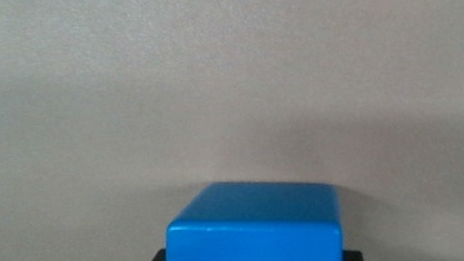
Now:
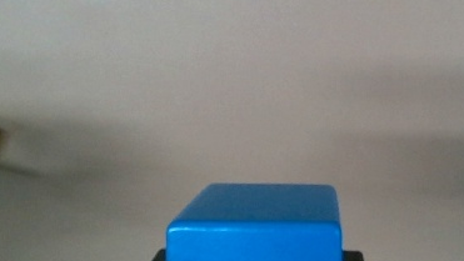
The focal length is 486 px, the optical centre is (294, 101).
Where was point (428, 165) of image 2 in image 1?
out of view
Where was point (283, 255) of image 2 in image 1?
moved
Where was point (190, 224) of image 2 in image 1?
moved
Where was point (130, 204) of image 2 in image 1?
out of view
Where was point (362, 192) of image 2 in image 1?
out of view
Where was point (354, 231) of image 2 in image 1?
out of view
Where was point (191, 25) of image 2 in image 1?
out of view
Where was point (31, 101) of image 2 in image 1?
out of view
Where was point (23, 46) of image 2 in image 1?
out of view
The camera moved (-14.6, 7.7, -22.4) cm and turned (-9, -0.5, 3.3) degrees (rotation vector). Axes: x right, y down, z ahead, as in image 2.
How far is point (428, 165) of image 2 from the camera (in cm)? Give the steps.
Same point in image 1: out of view, so can't triangulate
Depth ≈ 43.7 cm
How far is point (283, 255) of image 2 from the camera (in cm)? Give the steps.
Same point in image 1: it moved, so can't triangulate
Depth ≈ 13.4 cm
